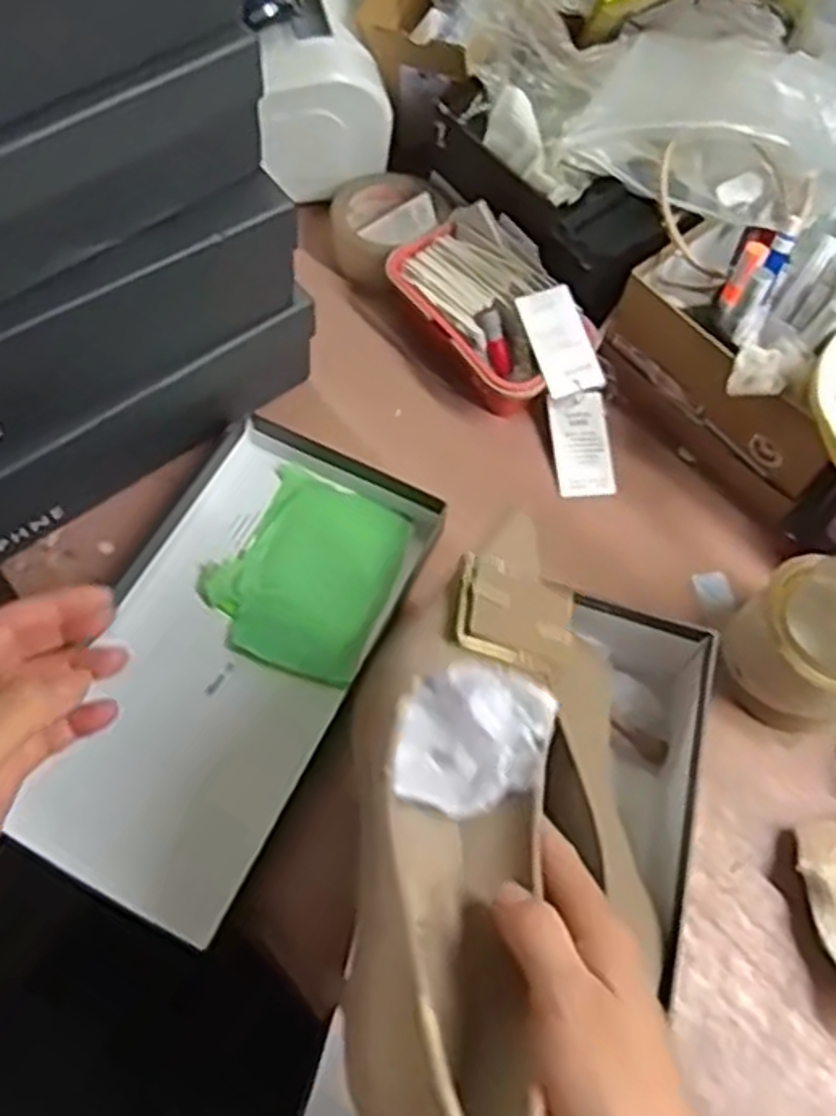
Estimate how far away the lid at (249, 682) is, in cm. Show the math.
Opposite edges: (332, 453), (86, 890)
Real size: about 32.0 cm
Size in pixels = sqrt((332 - 86)^2 + (890 - 453)^2) = 501 px
Focal length: about 930 px
Depth = focal length * real size / size in pixels = 930 * 32.0 / 501 = 59.4 cm
